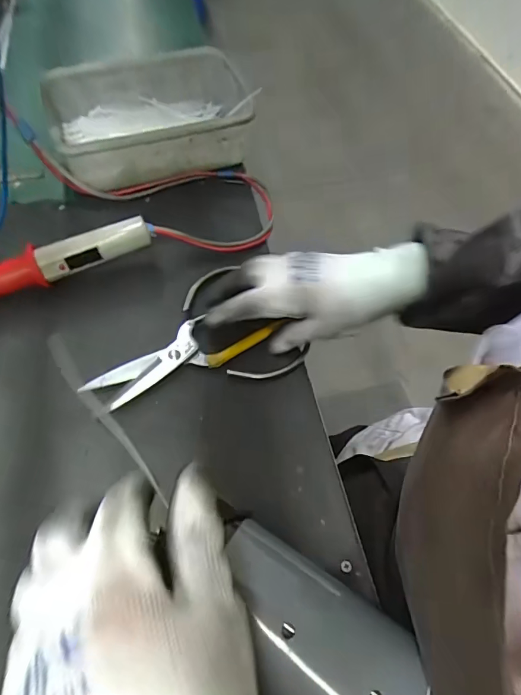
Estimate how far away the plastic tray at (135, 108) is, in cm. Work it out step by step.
Opposite edges: (50, 134), (253, 100)
Real size ~ 24.5 cm
Size in pixels = sqrt((253 - 50)**2 + (134 - 100)**2) = 206 px
Focal length ~ 420 px
Distance = focal length * real size / size in pixels = 420 * 24.5 / 206 = 50.0 cm
